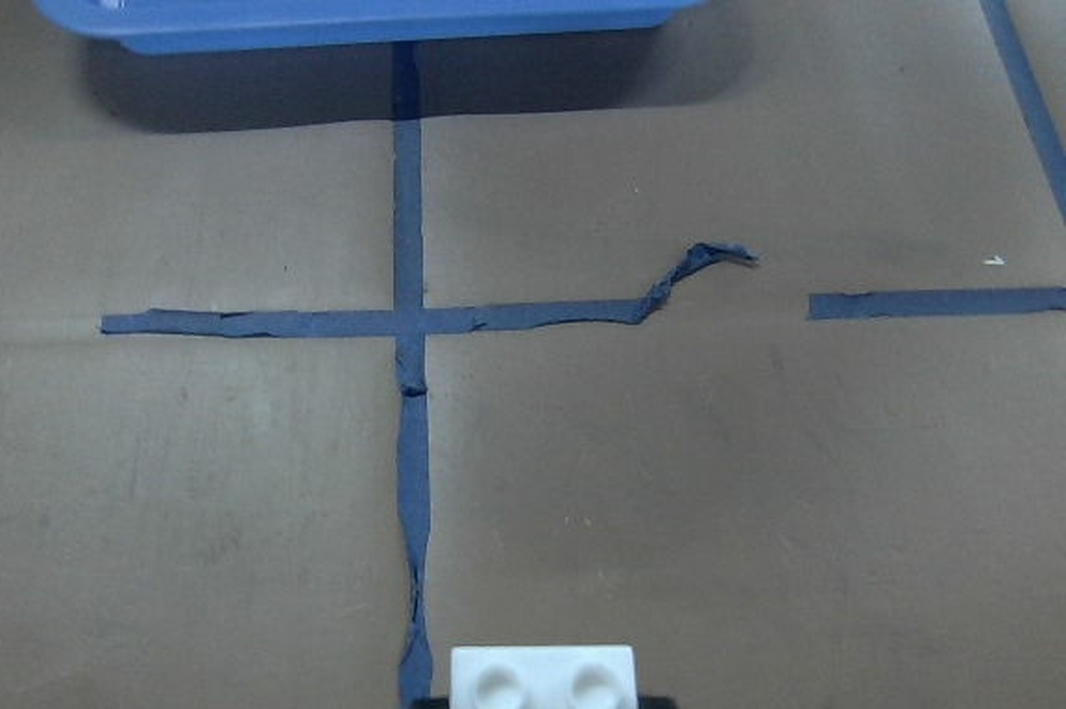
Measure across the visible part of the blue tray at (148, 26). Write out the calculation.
Real size ≈ 20.7 cm
Edges: (63, 26), (651, 26)
Apparent size = 651 − 63 = 588 px
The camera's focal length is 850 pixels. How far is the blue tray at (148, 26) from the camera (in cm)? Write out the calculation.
Distance = focal length × real size ÷ apparent size = 850 × 20.7 ÷ 588 = 29.9 cm
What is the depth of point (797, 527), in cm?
26.0
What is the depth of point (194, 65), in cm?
33.0
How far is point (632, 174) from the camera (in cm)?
31.1
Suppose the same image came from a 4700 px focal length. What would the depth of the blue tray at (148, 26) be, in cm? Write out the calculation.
Distance = focal length × real size ÷ apparent size = 4700 × 20.7 ÷ 588 = 165.5 cm
